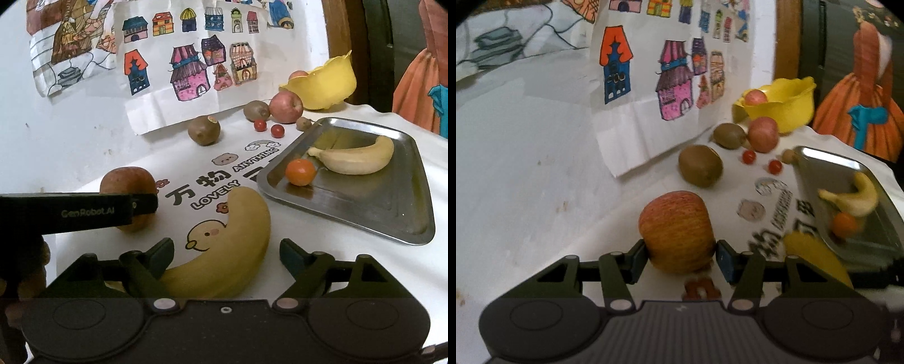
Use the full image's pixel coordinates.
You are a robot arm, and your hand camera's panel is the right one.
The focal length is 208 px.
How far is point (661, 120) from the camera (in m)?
0.26
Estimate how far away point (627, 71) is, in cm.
18.5
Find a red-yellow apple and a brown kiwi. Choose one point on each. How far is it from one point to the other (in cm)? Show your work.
Red-yellow apple: at (677, 232), depth ≈ 13.2 cm
Brown kiwi: at (700, 165), depth ≈ 25.0 cm
Gap in the image plane ≈ 6.5 cm
Depth gap = 25.0 − 13.2 = 11.8 cm
Total distance = √(gap in the image plane² + depth gap²) = √(6.5² + 11.8²) = 13.5 cm
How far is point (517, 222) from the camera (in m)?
0.14
